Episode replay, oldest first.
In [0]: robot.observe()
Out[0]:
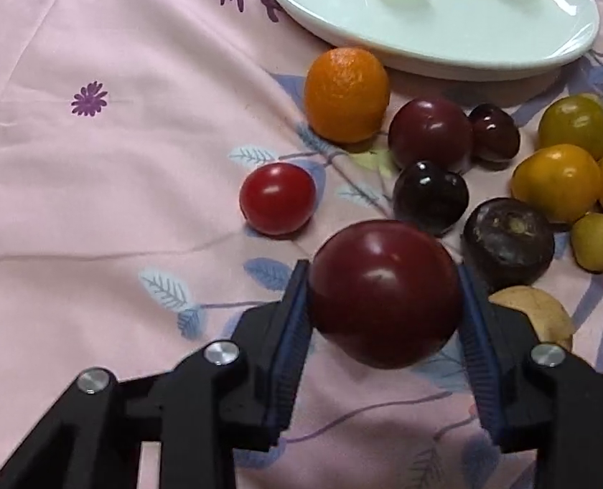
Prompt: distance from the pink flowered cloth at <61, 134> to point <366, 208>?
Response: about 17.6 cm

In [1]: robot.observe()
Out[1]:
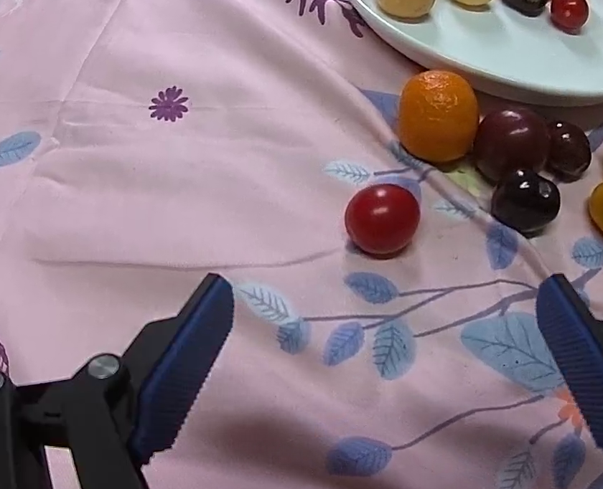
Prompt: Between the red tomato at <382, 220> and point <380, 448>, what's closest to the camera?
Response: point <380, 448>

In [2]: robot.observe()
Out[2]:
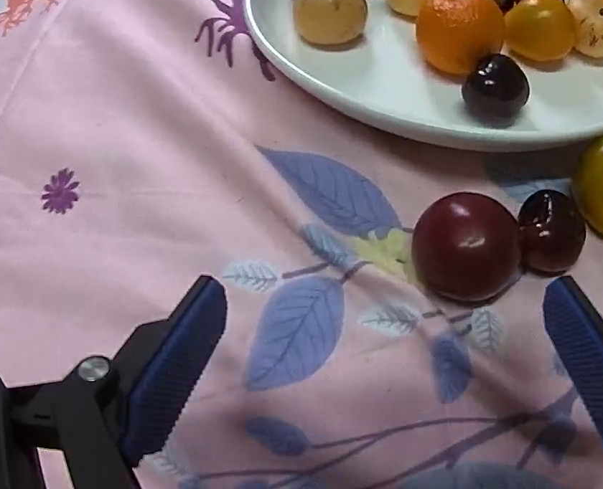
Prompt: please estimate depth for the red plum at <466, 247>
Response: about 13.6 cm

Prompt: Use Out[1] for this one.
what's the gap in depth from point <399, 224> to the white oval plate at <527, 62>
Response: about 6.7 cm

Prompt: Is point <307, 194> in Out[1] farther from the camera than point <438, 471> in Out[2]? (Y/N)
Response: Y

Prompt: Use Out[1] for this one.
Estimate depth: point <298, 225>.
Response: about 20.2 cm

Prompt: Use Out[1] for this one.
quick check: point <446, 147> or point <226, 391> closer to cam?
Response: point <226, 391>

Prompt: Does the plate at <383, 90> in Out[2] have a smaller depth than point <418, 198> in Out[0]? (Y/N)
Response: N

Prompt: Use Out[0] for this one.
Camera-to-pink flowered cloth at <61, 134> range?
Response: about 22.2 cm

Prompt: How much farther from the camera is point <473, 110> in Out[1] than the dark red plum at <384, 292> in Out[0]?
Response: 8.9 cm

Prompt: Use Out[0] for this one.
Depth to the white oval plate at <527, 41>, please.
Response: about 24.8 cm

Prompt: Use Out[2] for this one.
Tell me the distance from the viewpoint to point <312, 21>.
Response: about 20.7 cm

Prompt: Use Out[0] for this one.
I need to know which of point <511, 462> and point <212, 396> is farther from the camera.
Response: point <511, 462>

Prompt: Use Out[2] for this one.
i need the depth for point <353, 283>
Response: about 16.4 cm

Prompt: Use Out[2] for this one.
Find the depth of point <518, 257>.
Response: about 13.8 cm

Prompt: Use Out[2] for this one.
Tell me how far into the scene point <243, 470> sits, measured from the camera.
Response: about 13.6 cm

